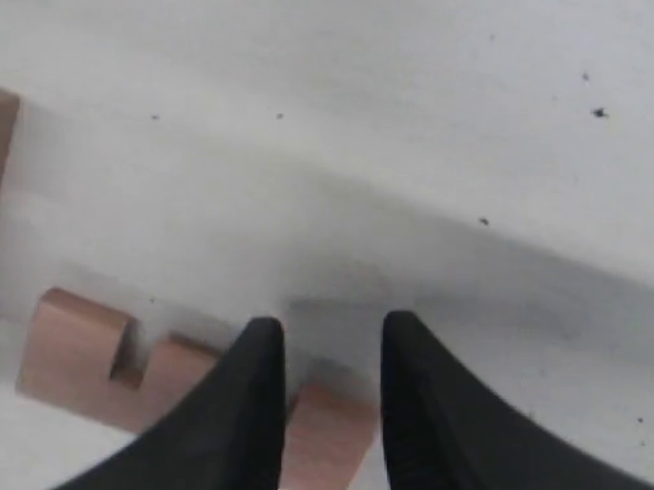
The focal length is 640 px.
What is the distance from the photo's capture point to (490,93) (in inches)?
4.40

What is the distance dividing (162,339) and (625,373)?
3.75 inches

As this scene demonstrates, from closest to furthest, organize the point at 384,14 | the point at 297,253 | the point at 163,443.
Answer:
the point at 163,443 → the point at 384,14 → the point at 297,253

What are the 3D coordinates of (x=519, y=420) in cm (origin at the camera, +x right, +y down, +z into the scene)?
(2.3, 2.1, 8.1)

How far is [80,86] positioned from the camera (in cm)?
11.6

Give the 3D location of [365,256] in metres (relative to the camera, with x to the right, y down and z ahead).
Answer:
(0.008, 0.002, 0.127)

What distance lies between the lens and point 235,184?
0.122 metres

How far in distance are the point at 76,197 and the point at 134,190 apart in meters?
0.012

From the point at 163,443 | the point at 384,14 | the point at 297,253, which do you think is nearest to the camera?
the point at 163,443

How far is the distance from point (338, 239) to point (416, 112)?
29 millimetres

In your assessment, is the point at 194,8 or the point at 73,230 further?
the point at 73,230

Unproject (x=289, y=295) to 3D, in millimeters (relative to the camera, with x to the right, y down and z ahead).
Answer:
(-8, 10, 132)

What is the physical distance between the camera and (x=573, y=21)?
0.347ft

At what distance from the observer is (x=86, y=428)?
0.151 meters

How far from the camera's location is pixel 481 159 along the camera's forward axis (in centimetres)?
11.7

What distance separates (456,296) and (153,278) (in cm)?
6.2

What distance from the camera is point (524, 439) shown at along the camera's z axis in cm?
7.5

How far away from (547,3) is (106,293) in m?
0.101

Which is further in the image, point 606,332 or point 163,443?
point 606,332

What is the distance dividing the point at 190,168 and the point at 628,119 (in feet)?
0.259

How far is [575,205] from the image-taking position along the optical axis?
11.9 centimetres

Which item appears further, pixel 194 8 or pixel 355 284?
pixel 355 284

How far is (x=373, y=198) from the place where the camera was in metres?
0.122
